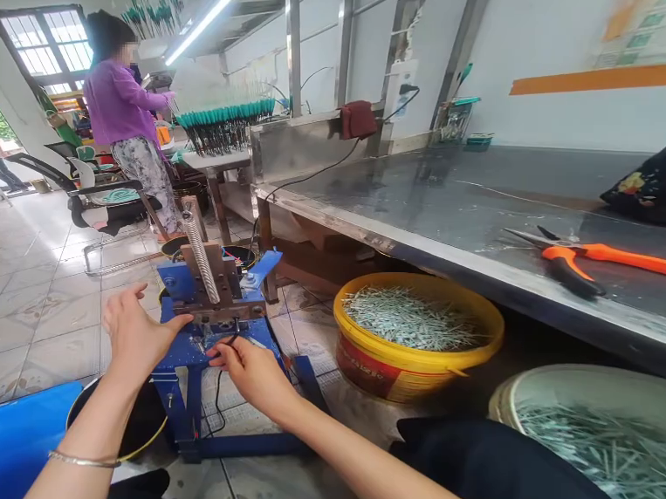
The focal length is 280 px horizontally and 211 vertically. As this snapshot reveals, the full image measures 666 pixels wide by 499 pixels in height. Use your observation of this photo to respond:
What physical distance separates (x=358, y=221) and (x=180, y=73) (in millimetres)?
1171

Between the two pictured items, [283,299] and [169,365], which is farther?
[283,299]

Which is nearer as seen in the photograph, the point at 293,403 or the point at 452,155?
the point at 293,403

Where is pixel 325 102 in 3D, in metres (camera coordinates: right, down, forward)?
(-0.033, -0.847, 1.317)

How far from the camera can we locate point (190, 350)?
42.3 cm

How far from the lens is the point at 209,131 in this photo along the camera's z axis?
1.174 meters

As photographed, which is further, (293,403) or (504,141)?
(504,141)

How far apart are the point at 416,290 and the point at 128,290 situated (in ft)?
2.455

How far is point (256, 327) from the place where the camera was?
0.489 metres

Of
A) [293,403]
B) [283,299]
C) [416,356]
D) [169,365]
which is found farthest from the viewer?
[283,299]

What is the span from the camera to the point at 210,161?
3.519 ft

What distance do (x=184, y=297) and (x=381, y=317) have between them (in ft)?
1.728

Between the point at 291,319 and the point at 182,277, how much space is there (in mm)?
867

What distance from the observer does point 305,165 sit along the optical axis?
88.7cm

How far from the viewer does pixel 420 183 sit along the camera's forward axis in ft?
3.931

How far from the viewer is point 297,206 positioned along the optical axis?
2.153ft

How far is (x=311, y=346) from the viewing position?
1.031 metres

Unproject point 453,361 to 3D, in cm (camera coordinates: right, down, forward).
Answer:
(21.3, 29.2, 70.7)

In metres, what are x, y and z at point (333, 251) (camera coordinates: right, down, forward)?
(-0.005, 0.012, 1.329)

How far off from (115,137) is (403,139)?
51.62 inches

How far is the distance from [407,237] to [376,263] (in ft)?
2.763

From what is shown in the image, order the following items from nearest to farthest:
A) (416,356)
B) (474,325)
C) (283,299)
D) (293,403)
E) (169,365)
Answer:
(293,403) → (169,365) → (416,356) → (474,325) → (283,299)

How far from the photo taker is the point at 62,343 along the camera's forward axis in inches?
33.71
